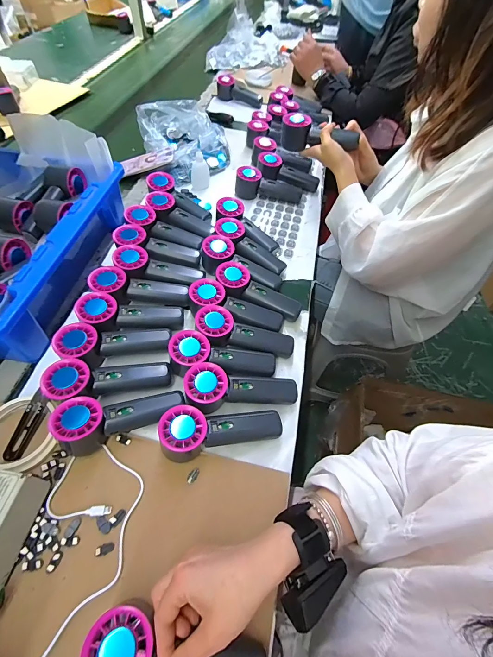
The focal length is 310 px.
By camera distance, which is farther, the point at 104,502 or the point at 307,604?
the point at 104,502

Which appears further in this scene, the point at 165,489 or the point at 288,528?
the point at 165,489

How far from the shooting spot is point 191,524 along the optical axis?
14.11 inches

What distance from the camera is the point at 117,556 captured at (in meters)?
0.33

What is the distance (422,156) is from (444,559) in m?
0.53

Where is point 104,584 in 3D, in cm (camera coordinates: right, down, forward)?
(-14.7, 26.6, 31.7)

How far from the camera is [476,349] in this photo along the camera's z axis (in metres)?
1.35

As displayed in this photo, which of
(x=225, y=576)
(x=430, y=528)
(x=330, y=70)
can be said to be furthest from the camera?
(x=330, y=70)

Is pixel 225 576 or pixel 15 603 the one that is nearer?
pixel 225 576

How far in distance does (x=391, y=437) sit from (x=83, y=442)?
0.38 m

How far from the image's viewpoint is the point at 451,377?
1.27 metres

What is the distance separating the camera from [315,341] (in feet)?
3.20

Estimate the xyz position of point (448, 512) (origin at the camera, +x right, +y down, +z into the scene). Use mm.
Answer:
(151, 137, 228)

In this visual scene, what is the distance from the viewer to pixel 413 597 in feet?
0.75

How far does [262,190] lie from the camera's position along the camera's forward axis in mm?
712

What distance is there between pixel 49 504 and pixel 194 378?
218 millimetres

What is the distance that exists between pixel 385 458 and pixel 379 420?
2.496 ft

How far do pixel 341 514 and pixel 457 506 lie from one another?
0.387ft

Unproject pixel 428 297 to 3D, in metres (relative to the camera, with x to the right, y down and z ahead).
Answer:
(0.355, -0.061, 0.595)

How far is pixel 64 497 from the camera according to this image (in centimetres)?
36.4

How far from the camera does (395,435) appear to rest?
1.188 ft

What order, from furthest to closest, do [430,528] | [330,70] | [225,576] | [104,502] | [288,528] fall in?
[330,70], [104,502], [288,528], [225,576], [430,528]

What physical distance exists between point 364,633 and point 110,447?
0.32m
